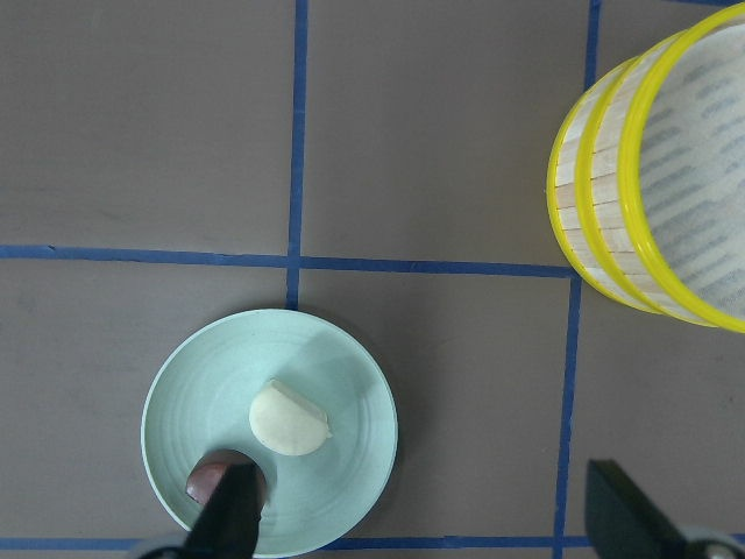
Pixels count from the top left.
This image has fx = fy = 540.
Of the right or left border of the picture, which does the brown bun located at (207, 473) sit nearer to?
left

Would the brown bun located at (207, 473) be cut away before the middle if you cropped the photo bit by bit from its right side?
no

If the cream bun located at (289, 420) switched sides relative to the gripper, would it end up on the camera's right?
yes

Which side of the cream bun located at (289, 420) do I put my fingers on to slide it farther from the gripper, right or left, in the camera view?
right

